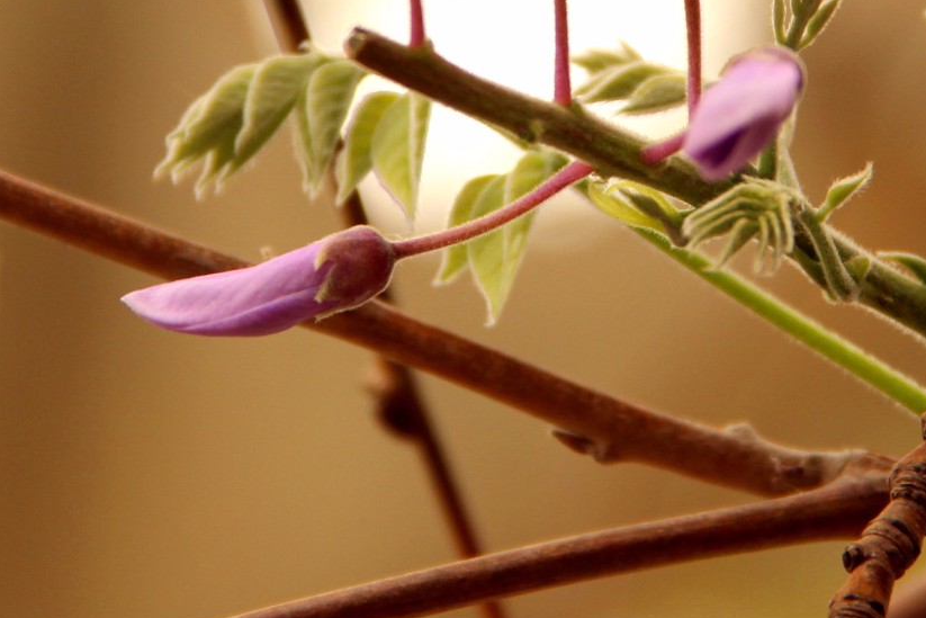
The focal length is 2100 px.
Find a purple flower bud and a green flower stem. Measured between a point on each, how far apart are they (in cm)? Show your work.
Purple flower bud: pixel (275, 289), depth: about 14.5 cm
Green flower stem: pixel (807, 257), depth: about 15.0 cm
Gap across the image: about 3.7 cm
Depth gap = 15.0 - 14.5 = 0.5 cm
Total distance = sqrt(gap across the image^2 + depth gap^2) = sqrt(3.7^2 + 0.5^2) = 3.7 cm
